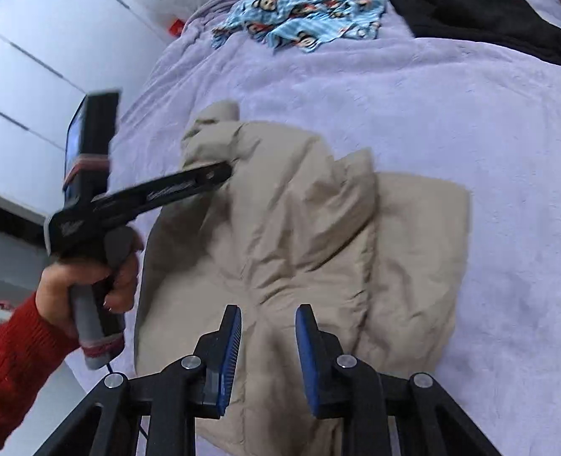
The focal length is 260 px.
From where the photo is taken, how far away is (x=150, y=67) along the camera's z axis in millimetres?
1441

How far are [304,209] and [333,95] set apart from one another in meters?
0.270

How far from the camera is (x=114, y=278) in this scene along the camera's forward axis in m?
0.155

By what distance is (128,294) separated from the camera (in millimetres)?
164

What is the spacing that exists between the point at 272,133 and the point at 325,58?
0.966 feet

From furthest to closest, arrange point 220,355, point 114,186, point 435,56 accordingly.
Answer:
point 114,186, point 435,56, point 220,355

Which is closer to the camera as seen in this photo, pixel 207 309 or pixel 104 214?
pixel 104 214

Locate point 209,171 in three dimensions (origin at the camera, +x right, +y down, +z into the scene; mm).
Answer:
(-54, -44, 191)

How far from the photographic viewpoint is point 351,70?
35.2cm

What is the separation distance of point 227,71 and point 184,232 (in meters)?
0.483

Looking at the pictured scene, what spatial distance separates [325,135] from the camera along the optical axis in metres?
0.329

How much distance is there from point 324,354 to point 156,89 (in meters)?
0.807

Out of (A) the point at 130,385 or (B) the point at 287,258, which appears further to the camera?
(B) the point at 287,258

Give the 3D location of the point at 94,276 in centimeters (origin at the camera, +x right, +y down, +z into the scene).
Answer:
(-11.9, 2.9, 13.2)

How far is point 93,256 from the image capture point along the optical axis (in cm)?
13.0

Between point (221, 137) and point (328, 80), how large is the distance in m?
0.243

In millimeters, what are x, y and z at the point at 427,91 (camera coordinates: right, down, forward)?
(211, -199, 290)

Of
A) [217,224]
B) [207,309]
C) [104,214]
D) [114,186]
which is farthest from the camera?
[114,186]

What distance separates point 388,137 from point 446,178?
0.295ft

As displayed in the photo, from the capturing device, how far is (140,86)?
142.4cm

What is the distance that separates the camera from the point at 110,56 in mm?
1142

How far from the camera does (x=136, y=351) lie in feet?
0.627

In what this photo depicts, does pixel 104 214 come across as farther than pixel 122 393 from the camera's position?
Yes
